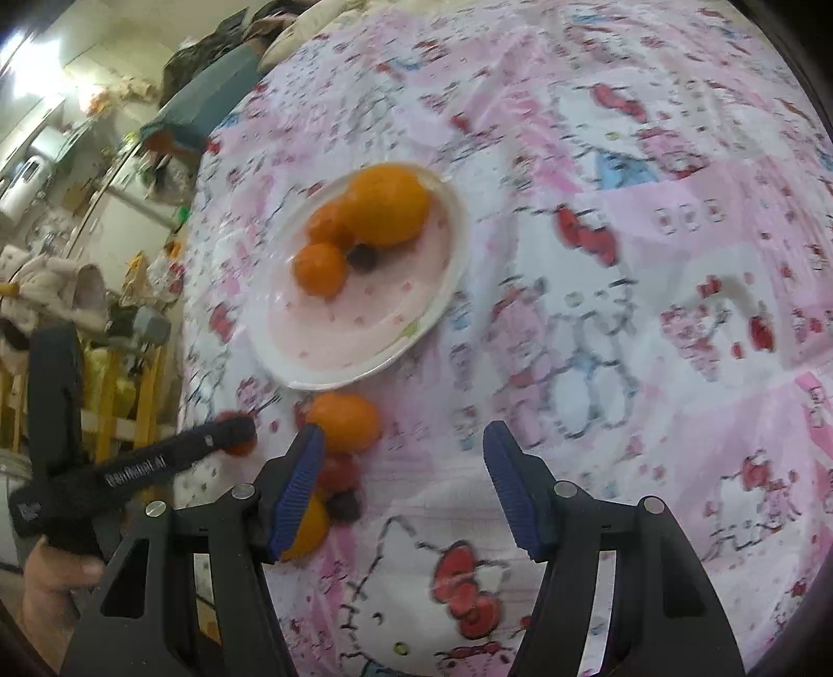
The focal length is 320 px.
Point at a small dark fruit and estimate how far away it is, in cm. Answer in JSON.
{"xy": [363, 257], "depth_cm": 24.8}
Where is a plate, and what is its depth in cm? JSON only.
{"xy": [316, 344], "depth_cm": 24.1}
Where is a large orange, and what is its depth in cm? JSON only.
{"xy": [386, 205], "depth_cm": 19.8}
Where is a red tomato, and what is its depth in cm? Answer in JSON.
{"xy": [339, 471], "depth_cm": 18.2}
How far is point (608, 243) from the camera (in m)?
0.158
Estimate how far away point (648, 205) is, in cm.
14.8
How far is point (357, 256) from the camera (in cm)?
24.7
